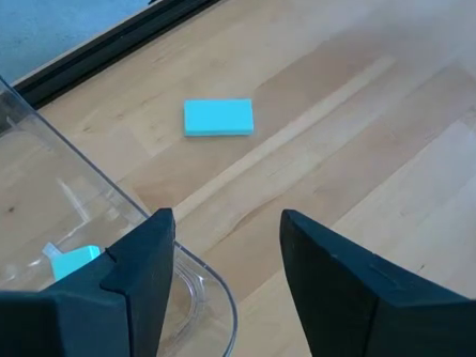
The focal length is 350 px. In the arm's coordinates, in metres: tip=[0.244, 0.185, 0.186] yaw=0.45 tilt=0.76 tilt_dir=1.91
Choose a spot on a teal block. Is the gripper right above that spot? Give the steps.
Teal block: pixel (67, 262)
Spot straight below the gripper: (187, 282)
Gap right in the picture ≈ -0.092 m
Gap up in the picture ≈ 0.012 m
Picture right, in the arm's axes = (cos(yaw), sin(yaw)) = (cos(0.45), sin(0.45)) = (0.900, 0.435)
Picture up, in the arm's axes = (-sin(yaw), cos(yaw)) = (-0.435, 0.900)
Move = gap right · picture right + gap up · picture up = -0.092 · (0.900, 0.435) + 0.012 · (-0.435, 0.900) = (-0.088, -0.029) m
Goal = tip + move = (0.244, 0.185) + (-0.088, -0.029) = (0.156, 0.156) m
Distance to move = √((-0.088)² + (-0.029)²) = 0.093 m
Lined up (within 0.02 m)? 0.093 ≥ 0.02, so no
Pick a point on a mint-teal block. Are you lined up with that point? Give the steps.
Mint-teal block: pixel (215, 117)
Spot straight below the gripper: (187, 282)
Gap right in the picture ≈ 0.023 m
Gap up in the picture ≈ 0.141 m
Picture right, in the arm's axes = (cos(yaw), sin(yaw)) = (cos(0.45), sin(0.45)) = (0.900, 0.435)
Picture up, in the arm's axes = (-sin(yaw), cos(yaw)) = (-0.435, 0.900)
Move = gap right · picture right + gap up · picture up = 0.023 · (0.900, 0.435) + 0.141 · (-0.435, 0.900) = (-0.041, 0.137) m
Goal = tip + move = (0.244, 0.185) + (-0.041, 0.137) = (0.203, 0.322) m
Distance to move = √((-0.041)² + 0.137²) = 0.143 m
Lined up (within 0.02 m)? 0.143 ≥ 0.02, so no
